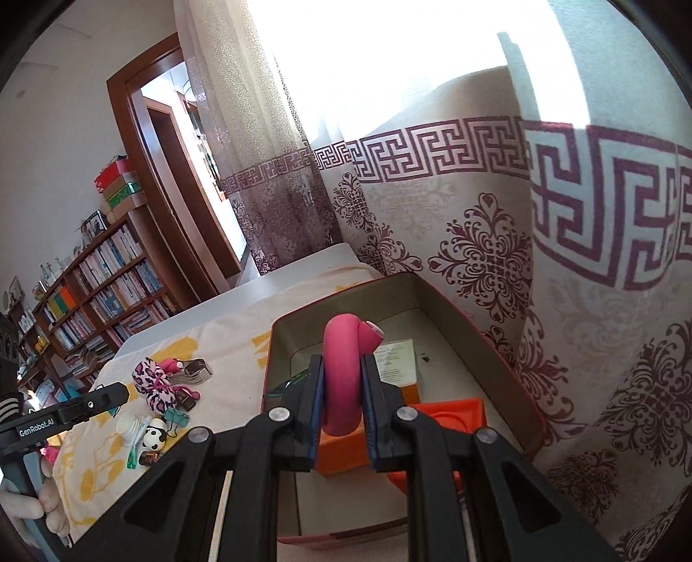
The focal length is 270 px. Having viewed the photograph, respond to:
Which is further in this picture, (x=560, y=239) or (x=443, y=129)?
(x=443, y=129)

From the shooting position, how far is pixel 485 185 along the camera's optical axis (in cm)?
19.2

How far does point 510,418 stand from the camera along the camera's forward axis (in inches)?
5.85

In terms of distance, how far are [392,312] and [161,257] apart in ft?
5.002

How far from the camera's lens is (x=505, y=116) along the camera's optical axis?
0.427 ft

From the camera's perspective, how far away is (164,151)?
75.23 inches

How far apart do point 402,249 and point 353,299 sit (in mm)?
83

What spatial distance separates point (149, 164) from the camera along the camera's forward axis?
1.131m

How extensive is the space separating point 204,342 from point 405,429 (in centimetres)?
46.6

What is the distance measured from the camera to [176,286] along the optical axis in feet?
4.591

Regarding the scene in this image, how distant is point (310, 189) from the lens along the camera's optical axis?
62.1 centimetres

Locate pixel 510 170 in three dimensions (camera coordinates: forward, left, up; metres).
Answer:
(0.157, -0.131, 0.096)

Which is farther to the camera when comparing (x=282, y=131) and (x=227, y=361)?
(x=282, y=131)

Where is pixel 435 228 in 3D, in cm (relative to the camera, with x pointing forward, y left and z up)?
(24.7, -9.4, 6.6)

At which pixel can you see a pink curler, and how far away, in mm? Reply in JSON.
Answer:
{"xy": [344, 376], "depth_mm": 104}

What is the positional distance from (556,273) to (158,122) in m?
3.052

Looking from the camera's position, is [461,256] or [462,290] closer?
[461,256]

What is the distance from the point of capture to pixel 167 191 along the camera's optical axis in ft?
4.241

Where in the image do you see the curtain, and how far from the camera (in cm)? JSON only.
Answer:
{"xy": [498, 260], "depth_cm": 22.6}
